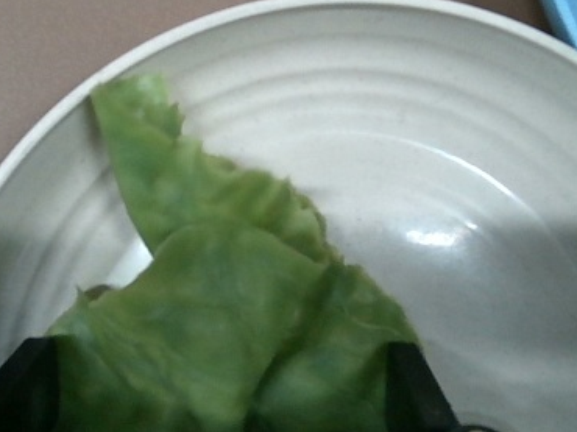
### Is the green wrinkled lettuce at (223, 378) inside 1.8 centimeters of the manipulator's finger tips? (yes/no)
no

